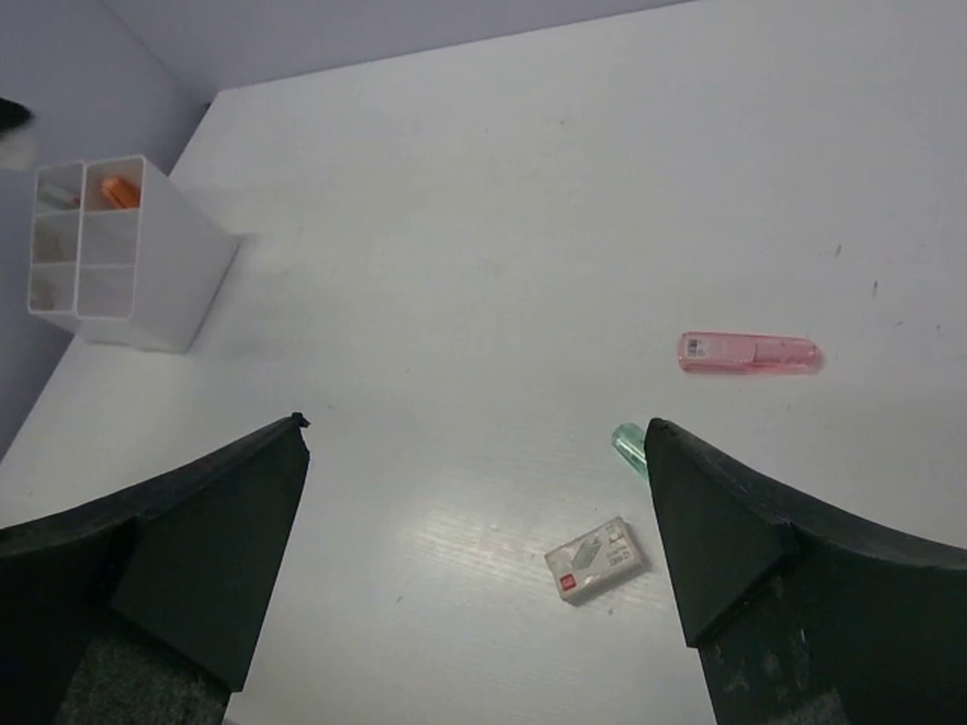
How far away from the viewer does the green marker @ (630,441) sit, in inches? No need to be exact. The depth is 15 in.
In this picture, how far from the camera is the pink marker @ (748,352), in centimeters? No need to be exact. 38 cm.
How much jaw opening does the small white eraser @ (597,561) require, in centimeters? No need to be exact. That'd be about 3 cm.
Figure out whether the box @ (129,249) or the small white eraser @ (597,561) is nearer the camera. The closer one is the small white eraser.
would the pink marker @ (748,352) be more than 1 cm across Yes
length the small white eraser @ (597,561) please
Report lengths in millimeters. I'd guess 54 mm.
